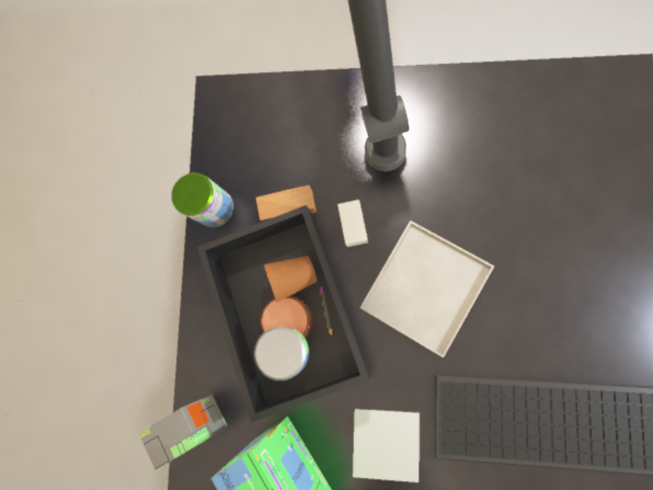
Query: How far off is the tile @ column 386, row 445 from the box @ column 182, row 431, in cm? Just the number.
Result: 32.7
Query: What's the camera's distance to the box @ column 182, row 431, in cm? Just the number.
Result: 70.9
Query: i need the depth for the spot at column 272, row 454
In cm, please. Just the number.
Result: 65.7
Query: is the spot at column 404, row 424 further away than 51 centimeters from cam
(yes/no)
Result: yes
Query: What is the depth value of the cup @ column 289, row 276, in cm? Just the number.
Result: 77.2
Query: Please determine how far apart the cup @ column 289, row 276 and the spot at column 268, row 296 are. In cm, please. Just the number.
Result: 9.7
